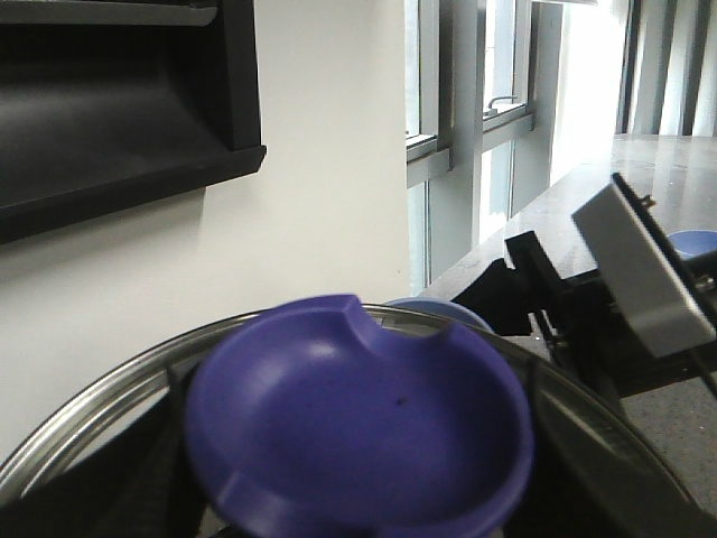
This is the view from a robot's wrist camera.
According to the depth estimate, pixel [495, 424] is 8.5 cm from the camera.
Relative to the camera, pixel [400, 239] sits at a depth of 85.1 cm.
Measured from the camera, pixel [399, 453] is 8.4 cm away.
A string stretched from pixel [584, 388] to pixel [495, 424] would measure 10.6 cm.
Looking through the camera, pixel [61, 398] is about 41.4 cm away.
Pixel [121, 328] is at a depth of 45.4 cm.
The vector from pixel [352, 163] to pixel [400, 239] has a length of 19.3 cm.
